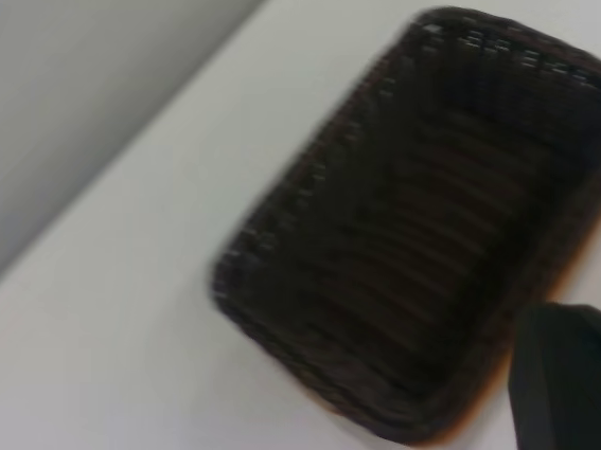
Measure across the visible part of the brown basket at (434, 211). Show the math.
Real size ≈ 30.8 cm
Edge pixels: (308, 386), (547, 37)
Size in the image = sqrt((547 - 308)^2 + (386 - 37)^2) = 423 px
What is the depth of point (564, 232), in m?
0.420
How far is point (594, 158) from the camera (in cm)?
49.9
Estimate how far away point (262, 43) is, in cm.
72.4
